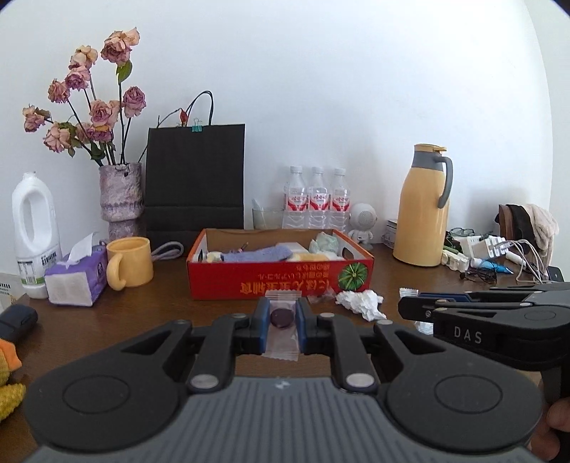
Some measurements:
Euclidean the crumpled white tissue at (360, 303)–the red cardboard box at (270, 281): 155 millimetres
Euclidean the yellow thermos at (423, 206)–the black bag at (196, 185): 570 millimetres
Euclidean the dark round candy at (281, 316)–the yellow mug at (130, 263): 438 millimetres
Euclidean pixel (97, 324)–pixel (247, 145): 587 millimetres
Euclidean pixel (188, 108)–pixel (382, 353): 752 millimetres
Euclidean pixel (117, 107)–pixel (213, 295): 482 millimetres
